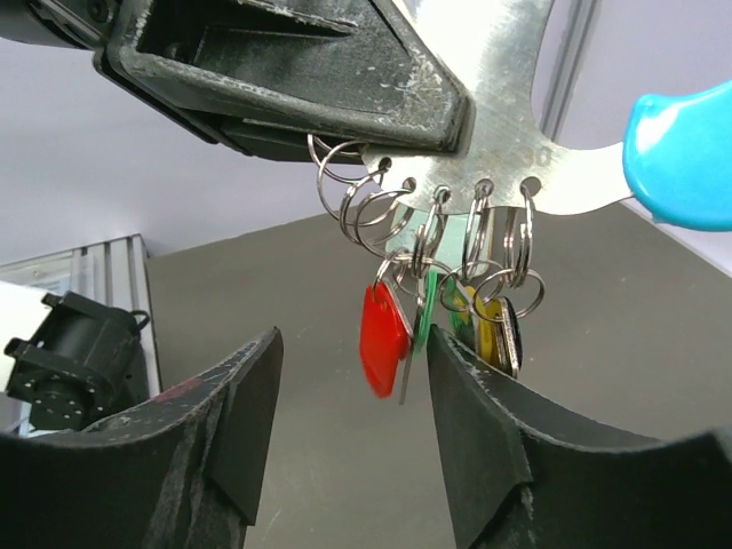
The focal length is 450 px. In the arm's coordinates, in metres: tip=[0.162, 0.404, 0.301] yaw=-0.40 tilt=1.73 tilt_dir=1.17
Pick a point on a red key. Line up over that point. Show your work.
Red key: at (384, 336)
Where the gripper would land: (354, 338)
Gap right in the image ≈ 0.008 m
Gap up in the image ≈ -0.015 m
Image right, in the arm's axes = (cos(yaw), sin(yaw)) = (cos(-0.40), sin(-0.40)) = (0.921, -0.389)
Image up, in the arm's axes = (-sin(yaw), cos(yaw)) = (0.389, 0.921)
Move = gap right × image right + gap up × image up = 0.008 × (0.921, -0.389) + (-0.015) × (0.389, 0.921) = (0.002, -0.017) m
Target = tip + move = (0.162, 0.404) + (0.002, -0.017) = (0.164, 0.387) m
Distance to move = √(0.002² + (-0.017)²) = 0.017 m
Lined up before the move (within 0.02 m)? 0.017 < 0.02, so yes
